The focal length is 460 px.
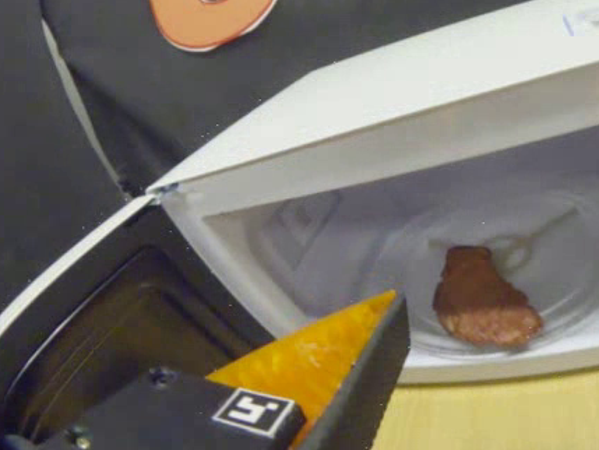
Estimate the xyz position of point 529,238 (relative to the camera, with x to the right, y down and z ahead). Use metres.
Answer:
(0.187, 0.018, 0.337)

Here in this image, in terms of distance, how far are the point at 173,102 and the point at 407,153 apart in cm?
71.8

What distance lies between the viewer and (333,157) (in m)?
0.192

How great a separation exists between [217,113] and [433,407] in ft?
2.060

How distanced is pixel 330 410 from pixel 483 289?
242 mm

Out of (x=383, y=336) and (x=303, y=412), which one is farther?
(x=383, y=336)

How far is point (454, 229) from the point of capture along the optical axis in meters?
0.388

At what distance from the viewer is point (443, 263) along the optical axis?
1.193 ft

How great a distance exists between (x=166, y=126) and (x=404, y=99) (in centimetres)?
73.4

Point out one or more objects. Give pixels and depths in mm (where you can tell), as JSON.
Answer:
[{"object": "food", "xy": [485, 299], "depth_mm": 295}, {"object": "open door", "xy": [90, 310]}]

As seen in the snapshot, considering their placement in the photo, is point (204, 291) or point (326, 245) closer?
point (204, 291)

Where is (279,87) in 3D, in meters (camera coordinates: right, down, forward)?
(-0.040, -0.238, 0.685)

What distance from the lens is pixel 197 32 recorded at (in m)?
0.698

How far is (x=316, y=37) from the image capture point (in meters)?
0.616

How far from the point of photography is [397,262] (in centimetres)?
39.3

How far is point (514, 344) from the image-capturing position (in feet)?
0.871

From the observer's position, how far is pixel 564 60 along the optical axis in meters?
0.129

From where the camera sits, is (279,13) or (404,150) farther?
(279,13)
